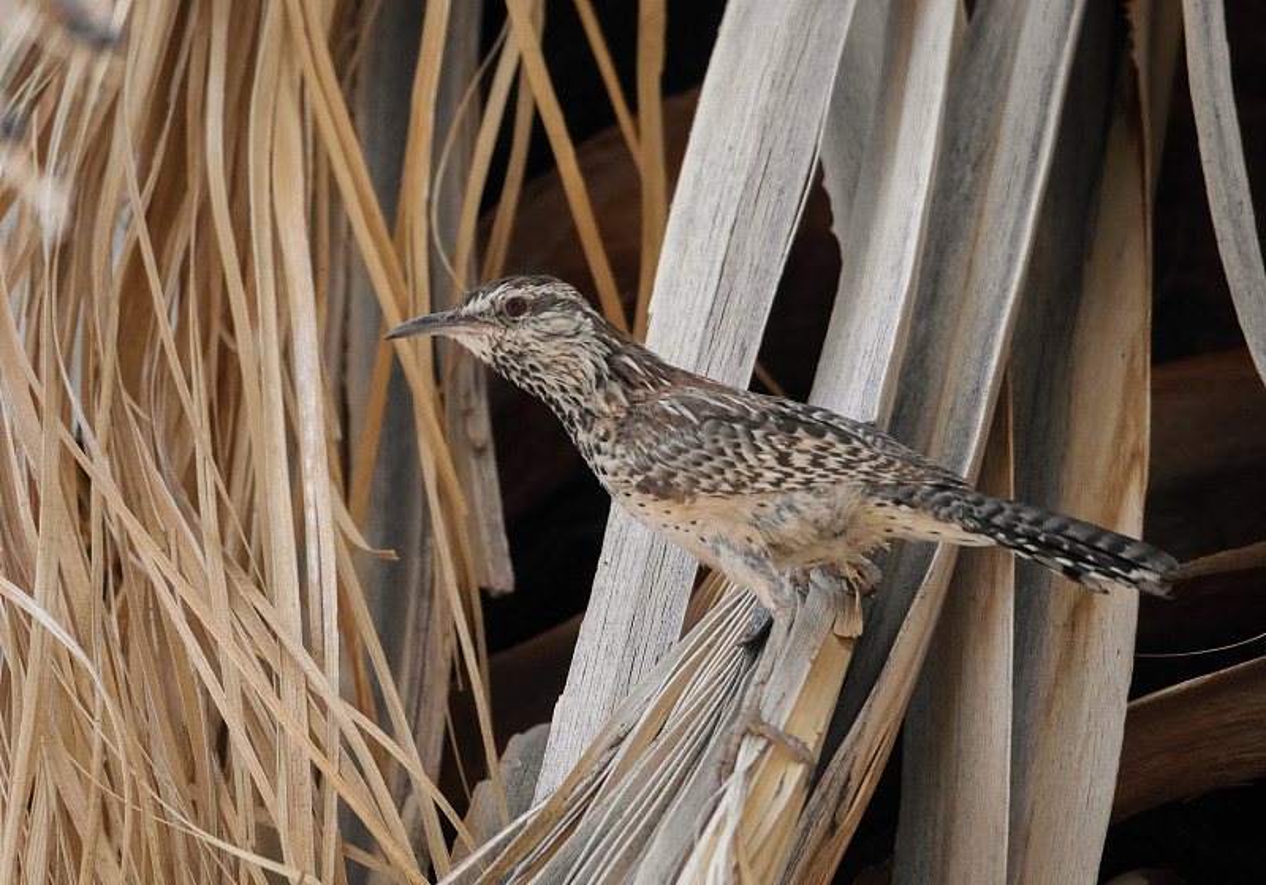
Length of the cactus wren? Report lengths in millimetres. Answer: 185
